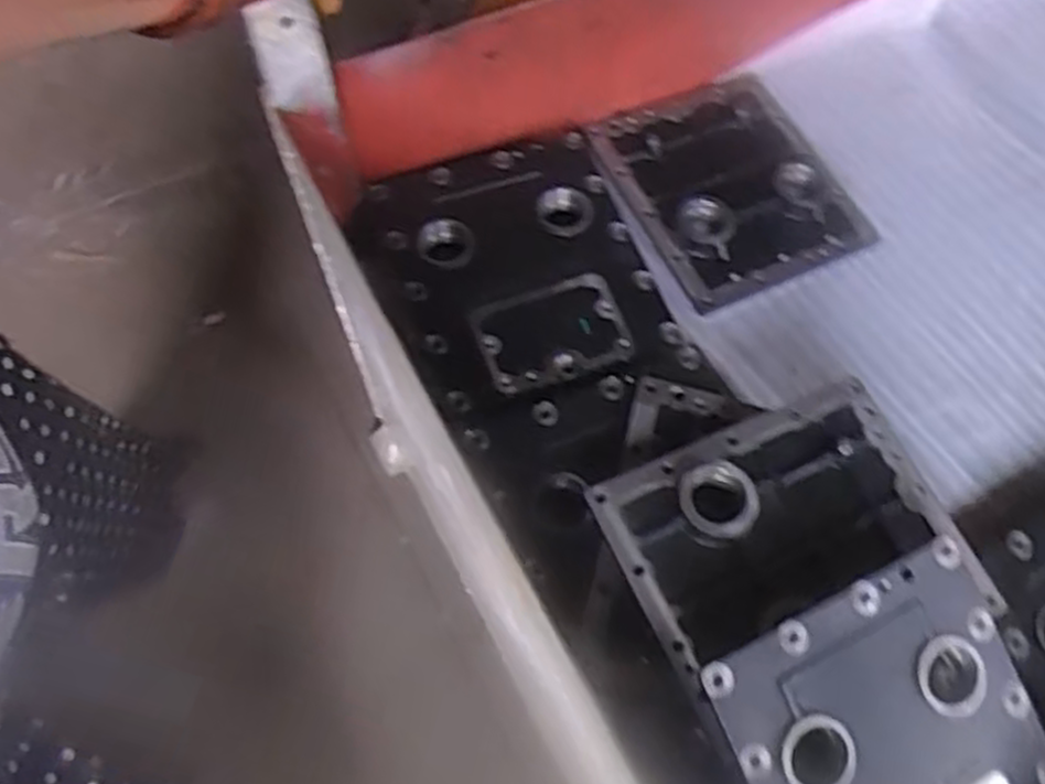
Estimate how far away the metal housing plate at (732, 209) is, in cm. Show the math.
Edge pixels: (674, 99), (791, 278)
Real size: about 21.6 cm
Apparent size = sqrt((791 - 674)^2 + (278 - 99)^2) = 214 px
Focal length: about 880 px
Distance = focal length * real size / apparent size = 880 * 21.6 / 214 = 88.8 cm
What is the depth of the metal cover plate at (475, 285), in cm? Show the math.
Edge pixels: (354, 213), (715, 379)
Real size: about 34.8 cm
Apparent size = sqrt((715 - 354)^2 + (379 - 213)^2) = 397 px
Distance = focal length * real size / apparent size = 880 * 34.8 / 397 = 77.1 cm
